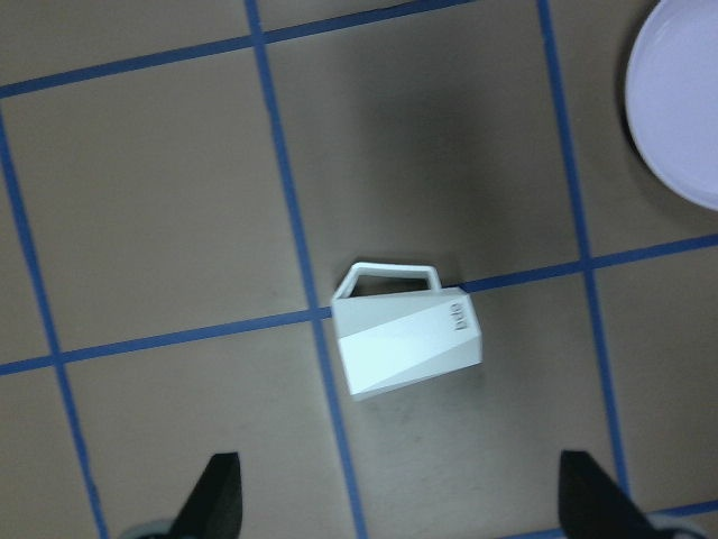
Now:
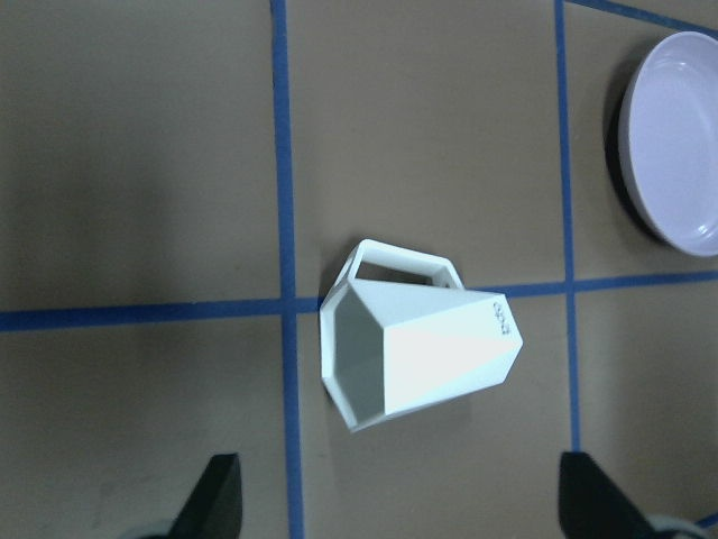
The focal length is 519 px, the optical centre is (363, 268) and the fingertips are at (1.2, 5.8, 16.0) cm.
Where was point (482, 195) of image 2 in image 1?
[475, 200]
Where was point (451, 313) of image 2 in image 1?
[405, 320]
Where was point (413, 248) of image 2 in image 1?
[397, 262]
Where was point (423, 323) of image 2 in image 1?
[375, 331]
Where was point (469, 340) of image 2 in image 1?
[421, 338]
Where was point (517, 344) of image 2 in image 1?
[475, 335]
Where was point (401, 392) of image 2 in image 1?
[362, 380]
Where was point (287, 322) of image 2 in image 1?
[316, 325]
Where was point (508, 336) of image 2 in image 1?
[464, 330]
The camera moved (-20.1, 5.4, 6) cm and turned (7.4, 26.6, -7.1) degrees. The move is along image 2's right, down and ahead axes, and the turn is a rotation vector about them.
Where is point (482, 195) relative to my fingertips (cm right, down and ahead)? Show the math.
Same point in image 1: (475, 200)
Lens distortion: small
Without the rotation = (475, 200) rotated by (-7.4, -26.6, 7.1) degrees = (233, 267)
Parallax in x = 233 - 482 = -249 px
Pixels from centre = 233 - 363 = -130 px
Depth = (focal length · move right - pixels from centre · move ahead) / parallax = (519 · (-20.1) - (-130) · 6) / (-249) = (-10431.9 - (-780)) / (-249) = -9651.9 / (-249) = 38.8 cm
Right of the camera = (x - centre x) · depth / focal length = (482 - 363) · 38.8 / 519 = 8.9 cm
Down from the camera = (y - centre y) · depth / focal length = (195 - 268) · 38.8 / 519 = -5.5 cm
Offset = (right, down, depth) - fingertips = (8.9, -5.5, 38.8) - (1.2, 5.8, 16.0) = (7.7, -11.3, 22.8) cm
Would the fingertips close on that exact spot? no
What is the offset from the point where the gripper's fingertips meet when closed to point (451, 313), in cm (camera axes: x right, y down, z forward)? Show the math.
Same point in image 1: (405, 320)
Lens distortion: small
Without the rotation = (405, 320) rotated by (-7.4, -26.6, 7.1) degrees = (139, 386)
Parallax in x = 139 - 451 = -312 px
Pixels from centre = 139 - 363 = -224 px
Depth = (focal length · move right - pixels from centre · move ahead) / parallax = (519 · (-20.1) - (-224) · 6) / (-312) = (-10431.9 - (-1344)) / (-312) = -9087.9 / (-312) = 29.1 cm
Right of the camera = (x - centre x) · depth / focal length = (451 - 363) · 29.1 / 519 = 4.9 cm
Down from the camera = (y - centre y) · depth / focal length = (313 - 268) · 29.1 / 519 = 2.5 cm
Offset = (right, down, depth) - fingertips = (4.9, 2.5, 29.1) - (1.2, 5.8, 16.0) = (3.7, -3.3, 13.1) cm
Would the fingertips close on that exact spot? no
